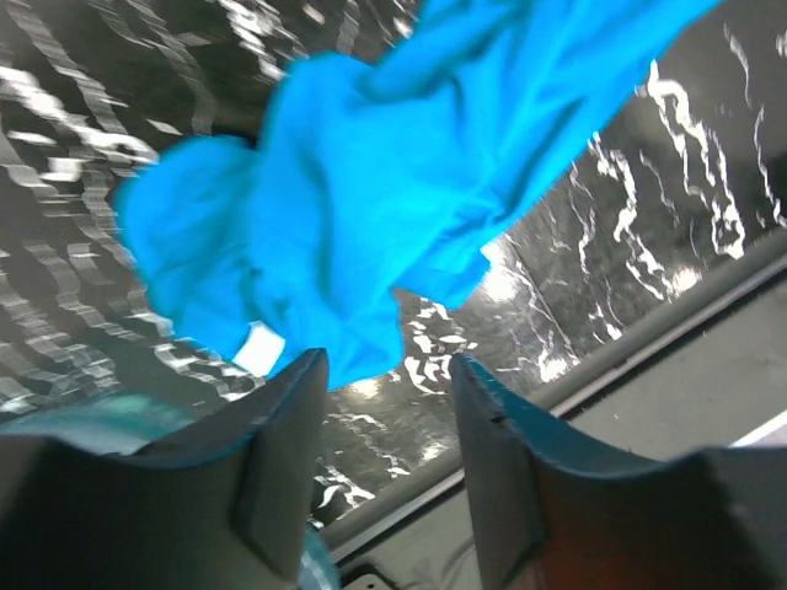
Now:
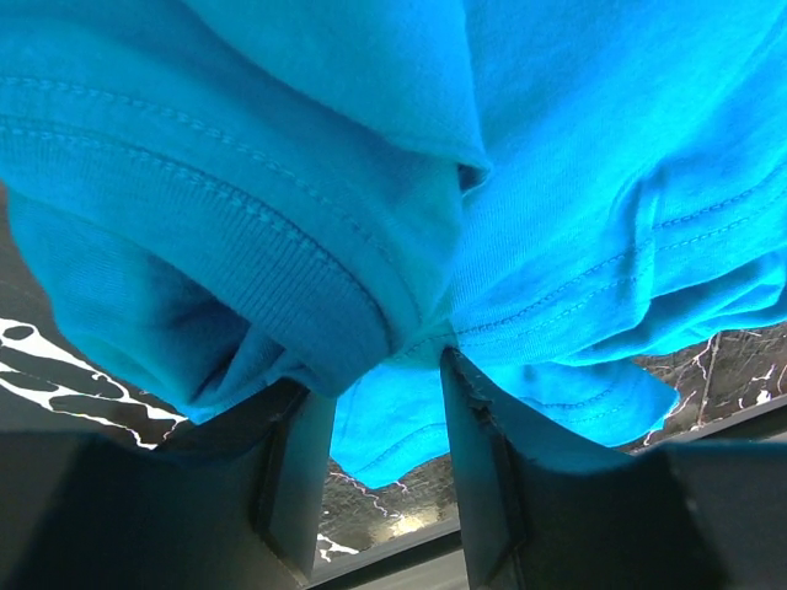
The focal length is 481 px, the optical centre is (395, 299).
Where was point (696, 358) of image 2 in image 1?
[532, 304]
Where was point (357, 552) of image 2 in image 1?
[372, 496]
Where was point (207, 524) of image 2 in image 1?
on the gripper
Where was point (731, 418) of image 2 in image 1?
[603, 353]
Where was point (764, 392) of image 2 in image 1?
[611, 327]
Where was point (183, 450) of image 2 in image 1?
on the gripper
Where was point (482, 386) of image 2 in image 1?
on the gripper
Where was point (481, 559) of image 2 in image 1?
on the gripper
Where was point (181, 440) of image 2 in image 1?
on the gripper
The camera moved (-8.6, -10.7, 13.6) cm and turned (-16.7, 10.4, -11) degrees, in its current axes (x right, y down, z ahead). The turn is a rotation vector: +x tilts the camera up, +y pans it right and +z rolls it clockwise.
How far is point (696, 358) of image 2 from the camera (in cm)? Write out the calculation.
Same point in image 1: (532, 304)
Lens distortion: small
Without the rotation = (532, 304) rotated by (16.7, -10.4, 11) degrees = (454, 181)
Parallax in x = 454 − 696 = -242 px
Pixels from centre = 454 − 395 = 59 px
Depth = (focal length × move right − pixels from centre × move ahead) ÷ parallax = (481 × (-8.6) − 59 × 13.6) ÷ (-242) = (-4136.6 − 802.4) ÷ (-242) = -4939 ÷ (-242) = 20.4 cm
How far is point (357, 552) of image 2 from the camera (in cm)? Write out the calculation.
Same point in image 1: (372, 496)
Lens distortion: small
Without the rotation = (372, 496) rotated by (16.7, -10.4, 11) degrees = (264, 334)
Parallax in y = 334 − 552 = -218 px
Pixels from centre = 334 − 299 = 35 px
Depth = (focal length × move down − pixels from centre × move ahead) ÷ parallax = (481 × (-10.7) − 35 × 13.6) ÷ (-218) = (-5146.7 − 476) ÷ (-218) = -5622.7 ÷ (-218) = 25.8 cm
